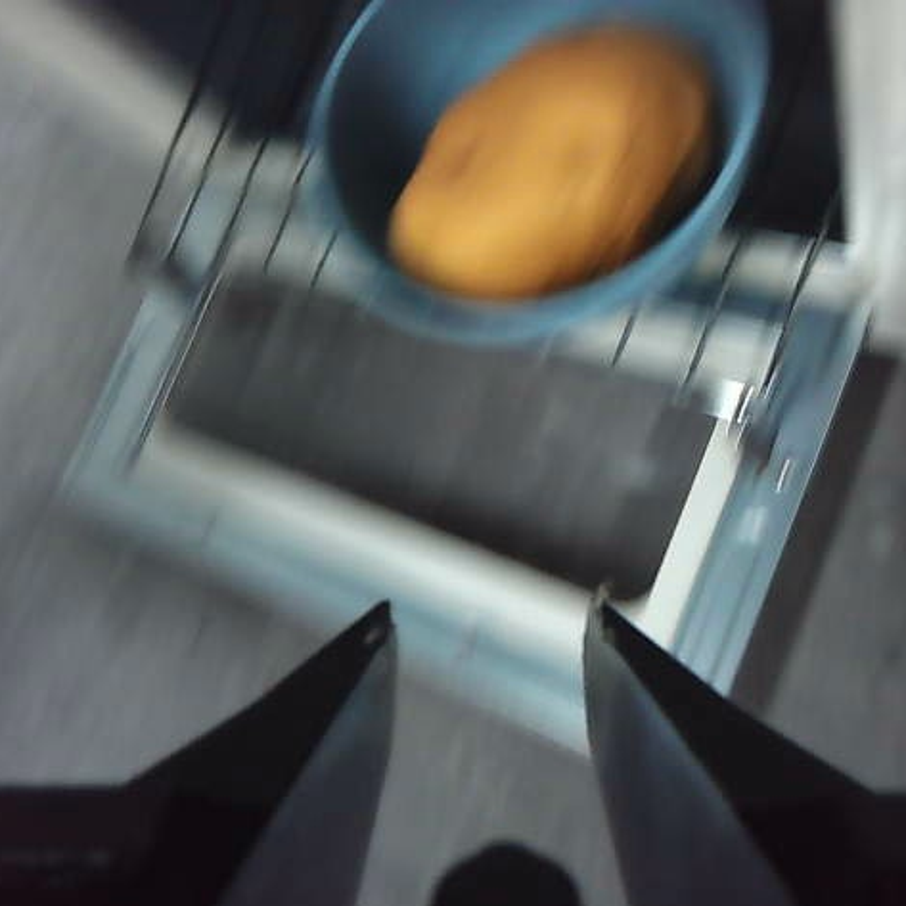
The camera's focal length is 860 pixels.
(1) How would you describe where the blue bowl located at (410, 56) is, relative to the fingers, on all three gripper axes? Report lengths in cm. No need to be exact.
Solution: 2 to the left / 9 up / 18 forward
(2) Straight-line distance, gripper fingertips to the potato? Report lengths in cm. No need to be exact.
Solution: 12
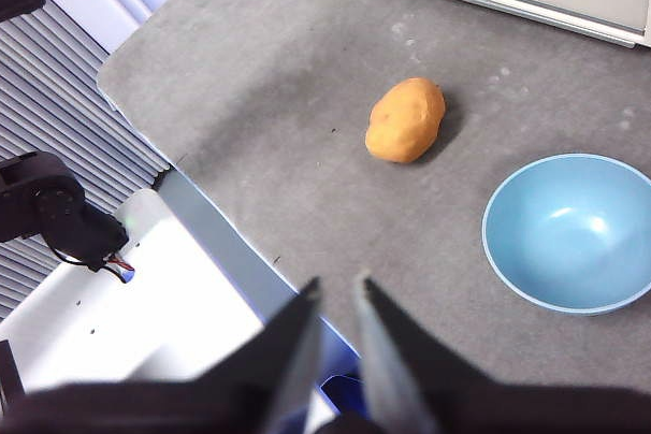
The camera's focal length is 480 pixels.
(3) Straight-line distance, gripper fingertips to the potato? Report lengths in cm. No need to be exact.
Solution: 33
